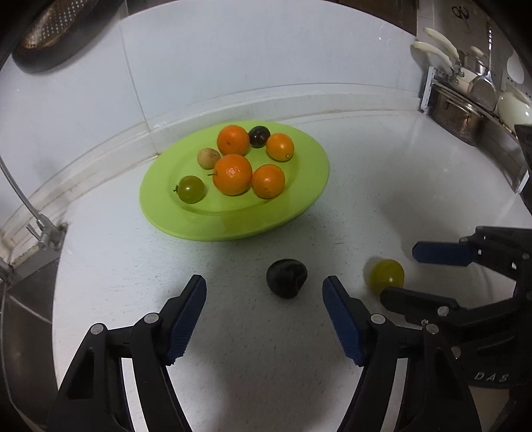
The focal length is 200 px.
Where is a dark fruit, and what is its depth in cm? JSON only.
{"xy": [287, 275], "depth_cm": 12.8}
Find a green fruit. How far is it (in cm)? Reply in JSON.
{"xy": [191, 188], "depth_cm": 18.7}
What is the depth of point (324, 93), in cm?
31.6
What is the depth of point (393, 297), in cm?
10.1
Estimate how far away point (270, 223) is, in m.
0.159
